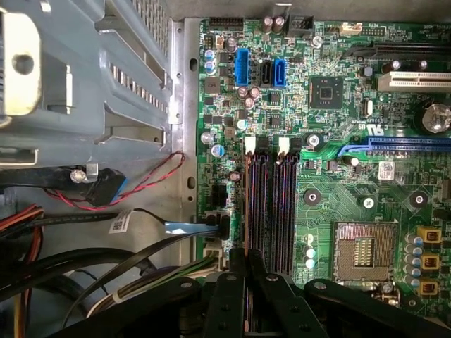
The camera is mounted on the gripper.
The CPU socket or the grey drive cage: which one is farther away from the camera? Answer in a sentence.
Seen from the camera, of the CPU socket and the grey drive cage the further one is the CPU socket.
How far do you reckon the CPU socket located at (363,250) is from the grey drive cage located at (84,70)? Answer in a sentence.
The segment joining the CPU socket and the grey drive cage has a length of 0.197 metres.
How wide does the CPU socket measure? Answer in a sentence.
A gripper closing on the CPU socket needs an opening of about 0.042 metres.
